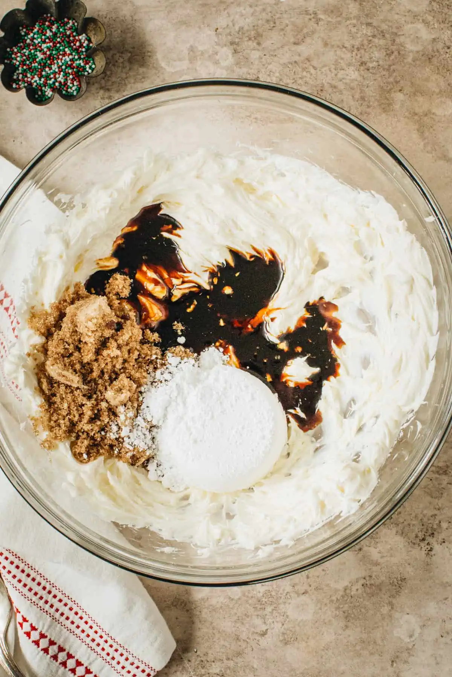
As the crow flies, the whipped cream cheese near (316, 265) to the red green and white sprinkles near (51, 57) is 16.7 centimetres.
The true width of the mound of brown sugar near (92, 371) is 6.0 centimetres.
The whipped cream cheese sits 37.9 centimetres from the camera.
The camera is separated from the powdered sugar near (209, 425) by 36.0 centimetres.
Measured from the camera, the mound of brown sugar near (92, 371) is 35.5 centimetres away.
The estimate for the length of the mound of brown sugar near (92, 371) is 9.1 centimetres.
